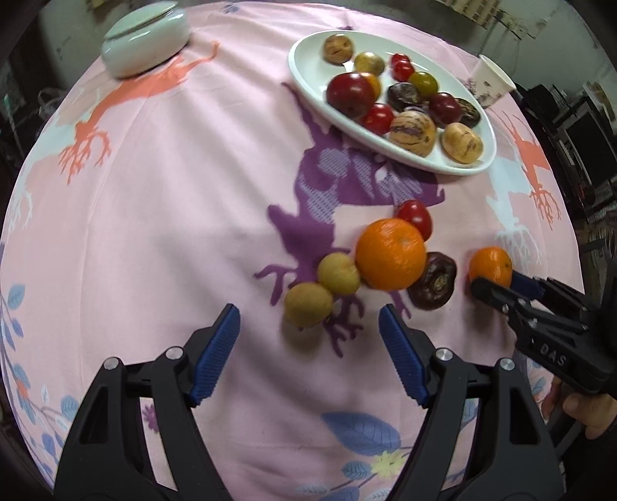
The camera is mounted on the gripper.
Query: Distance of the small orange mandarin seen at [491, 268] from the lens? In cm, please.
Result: Around 14.5 centimetres.
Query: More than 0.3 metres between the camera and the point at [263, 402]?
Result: No
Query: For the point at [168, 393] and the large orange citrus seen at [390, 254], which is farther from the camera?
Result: The large orange citrus seen at [390, 254] is more distant.
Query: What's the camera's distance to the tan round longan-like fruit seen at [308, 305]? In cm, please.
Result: I'd estimate 13.1 centimetres.
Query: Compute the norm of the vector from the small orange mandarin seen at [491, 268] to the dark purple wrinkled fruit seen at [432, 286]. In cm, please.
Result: About 5.8 centimetres.
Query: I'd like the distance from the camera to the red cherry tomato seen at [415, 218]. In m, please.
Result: Maybe 0.155 metres.
